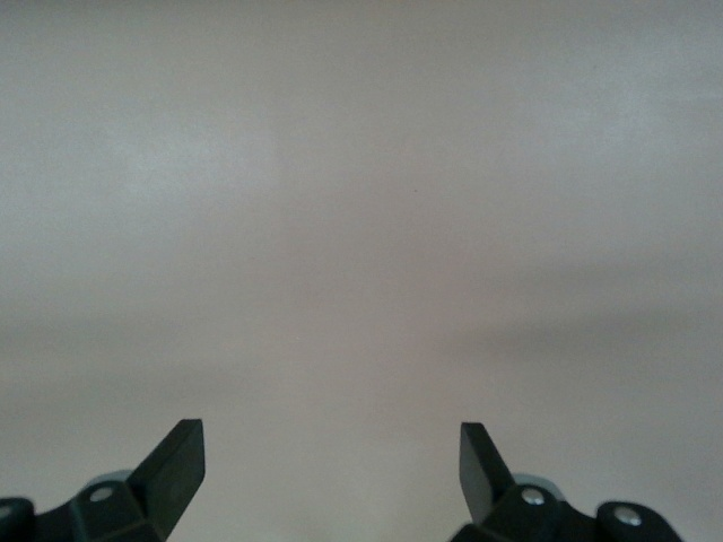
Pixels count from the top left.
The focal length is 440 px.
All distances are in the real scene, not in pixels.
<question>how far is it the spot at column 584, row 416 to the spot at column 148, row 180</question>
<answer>62.1 centimeters</answer>
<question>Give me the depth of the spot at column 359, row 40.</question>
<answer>48.7 centimeters</answer>
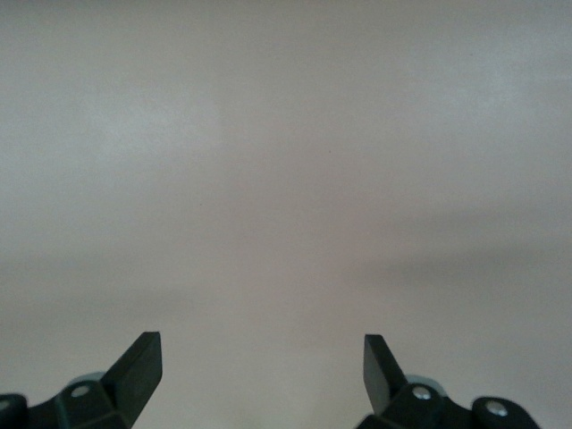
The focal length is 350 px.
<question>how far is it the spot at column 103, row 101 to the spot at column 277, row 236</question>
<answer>33.5 centimeters</answer>
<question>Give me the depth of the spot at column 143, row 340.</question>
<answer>13.8 centimeters</answer>
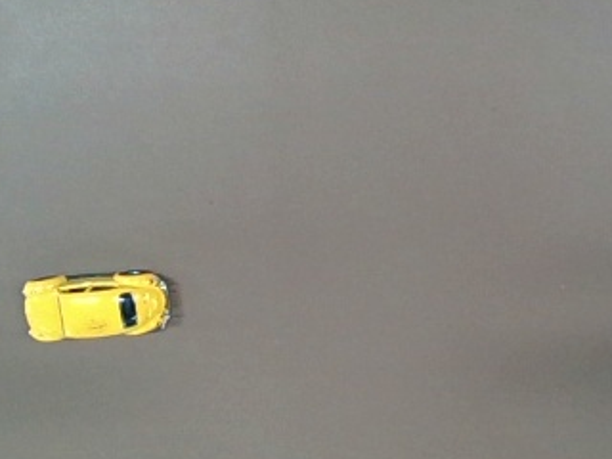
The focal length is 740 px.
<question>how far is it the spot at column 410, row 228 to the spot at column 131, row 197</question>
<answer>20.6 centimeters</answer>
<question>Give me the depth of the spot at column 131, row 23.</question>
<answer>53.3 centimeters</answer>
